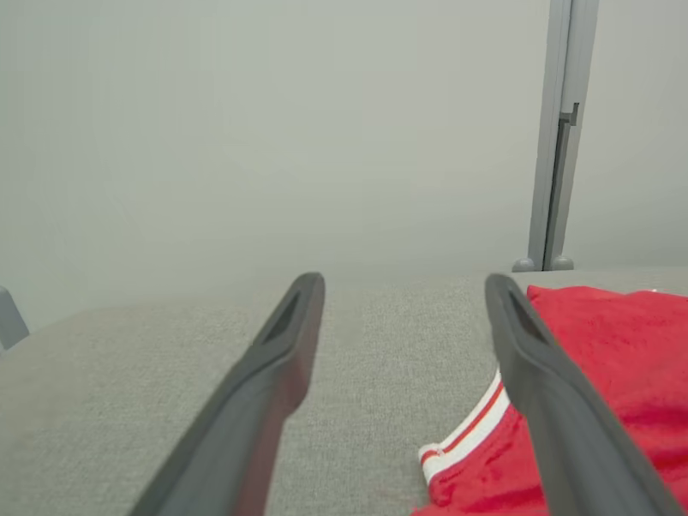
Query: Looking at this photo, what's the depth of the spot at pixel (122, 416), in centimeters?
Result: 30.7 cm
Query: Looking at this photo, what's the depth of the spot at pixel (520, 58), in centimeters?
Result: 56.7 cm
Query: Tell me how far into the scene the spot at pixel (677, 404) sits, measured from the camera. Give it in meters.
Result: 0.196 m
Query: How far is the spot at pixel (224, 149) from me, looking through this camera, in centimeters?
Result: 68.0 cm
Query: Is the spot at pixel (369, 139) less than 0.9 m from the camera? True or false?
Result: true
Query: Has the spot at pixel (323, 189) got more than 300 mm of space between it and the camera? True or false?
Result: true
